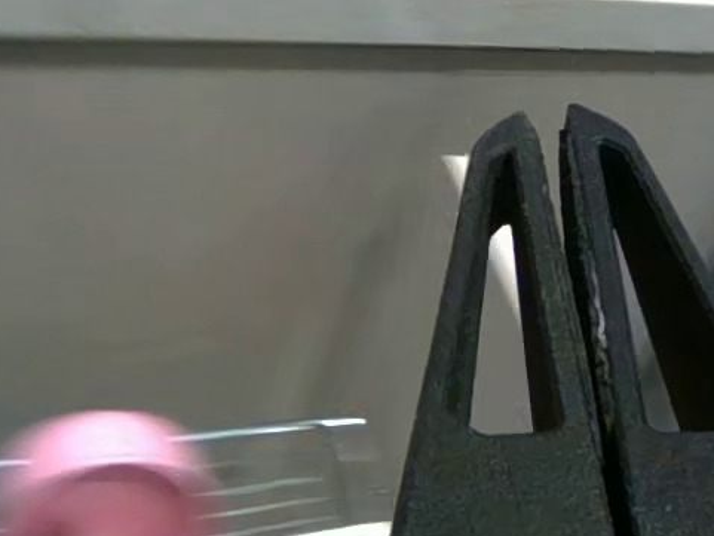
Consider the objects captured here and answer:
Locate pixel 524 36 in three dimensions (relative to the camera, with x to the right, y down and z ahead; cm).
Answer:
(9.3, -13.0, 52.6)

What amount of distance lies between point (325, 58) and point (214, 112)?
6.6cm

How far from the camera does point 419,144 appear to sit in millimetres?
584

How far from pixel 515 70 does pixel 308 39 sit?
5.42 inches

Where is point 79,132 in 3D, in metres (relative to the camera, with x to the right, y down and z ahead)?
(-0.141, -0.070, 0.508)

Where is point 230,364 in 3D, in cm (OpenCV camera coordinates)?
(-8.9, 6.7, 71.2)

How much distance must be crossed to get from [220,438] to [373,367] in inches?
5.18

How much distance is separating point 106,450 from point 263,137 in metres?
0.20

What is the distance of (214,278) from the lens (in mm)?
629

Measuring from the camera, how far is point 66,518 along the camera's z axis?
0.58m

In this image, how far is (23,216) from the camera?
0.54 meters

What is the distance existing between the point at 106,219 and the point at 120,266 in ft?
0.15

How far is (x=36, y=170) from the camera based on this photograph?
1.704ft

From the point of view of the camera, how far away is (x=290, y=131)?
1.797ft

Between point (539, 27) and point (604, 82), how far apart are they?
0.08 meters

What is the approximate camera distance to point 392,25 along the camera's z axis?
49.7 cm

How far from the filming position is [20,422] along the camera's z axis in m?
0.69

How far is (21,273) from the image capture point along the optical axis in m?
0.58
